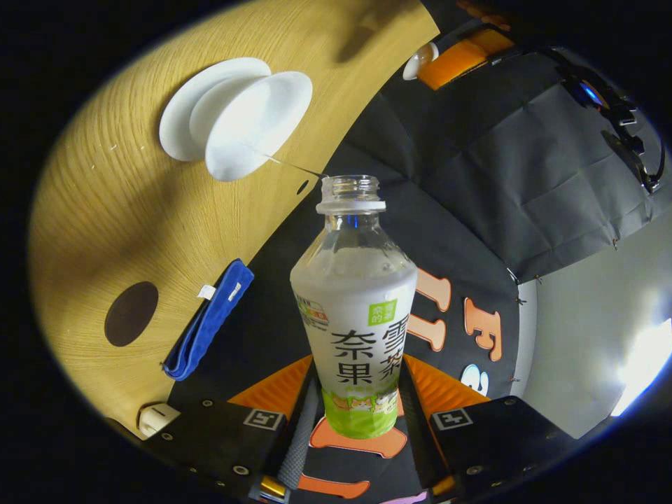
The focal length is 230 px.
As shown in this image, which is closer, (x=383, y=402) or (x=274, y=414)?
(x=274, y=414)

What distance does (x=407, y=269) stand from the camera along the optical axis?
0.275 feet

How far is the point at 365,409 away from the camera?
0.315 feet

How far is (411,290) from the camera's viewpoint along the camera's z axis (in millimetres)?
85

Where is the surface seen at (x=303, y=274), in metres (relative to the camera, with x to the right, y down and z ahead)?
(-0.013, 0.010, 0.087)

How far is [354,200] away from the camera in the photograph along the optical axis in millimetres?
88

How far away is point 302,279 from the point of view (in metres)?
0.085

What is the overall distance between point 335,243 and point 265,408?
8.8cm

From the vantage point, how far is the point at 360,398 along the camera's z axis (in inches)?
3.72

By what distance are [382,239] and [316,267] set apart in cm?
3.0

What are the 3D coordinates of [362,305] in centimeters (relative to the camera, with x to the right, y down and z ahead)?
(0.9, 2.2, 7.7)

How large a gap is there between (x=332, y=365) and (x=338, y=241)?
6.4 centimetres

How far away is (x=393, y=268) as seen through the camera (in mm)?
82

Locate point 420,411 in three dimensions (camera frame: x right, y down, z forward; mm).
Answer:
(33, 76, 66)

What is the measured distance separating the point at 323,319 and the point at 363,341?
0.020m

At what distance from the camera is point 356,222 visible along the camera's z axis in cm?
8.9

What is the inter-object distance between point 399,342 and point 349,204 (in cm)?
7.3

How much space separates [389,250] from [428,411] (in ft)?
0.264

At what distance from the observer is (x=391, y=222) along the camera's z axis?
0.696 m
